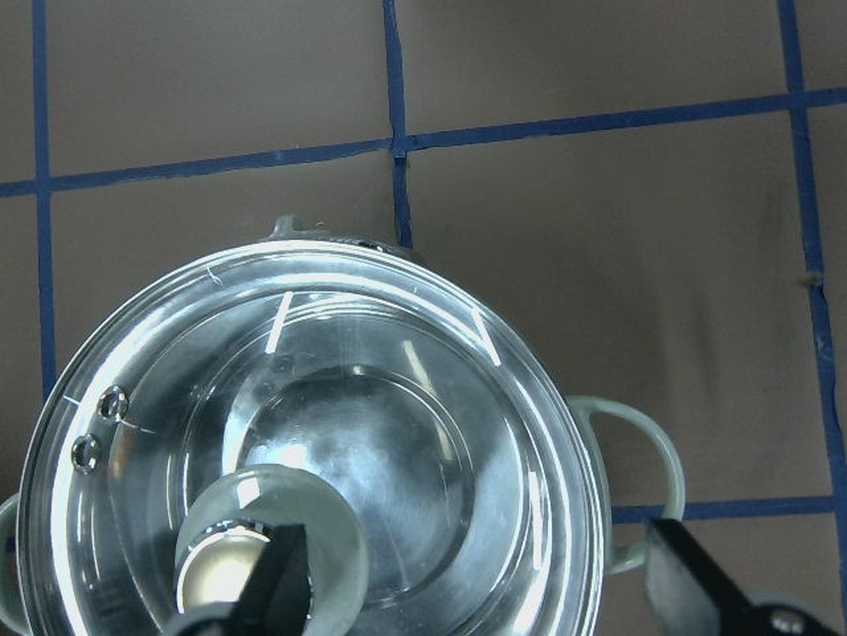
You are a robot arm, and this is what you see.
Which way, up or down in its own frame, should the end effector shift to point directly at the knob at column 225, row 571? down
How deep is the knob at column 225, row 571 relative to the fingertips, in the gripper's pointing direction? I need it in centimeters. 2.9 centimeters
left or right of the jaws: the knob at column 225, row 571 left
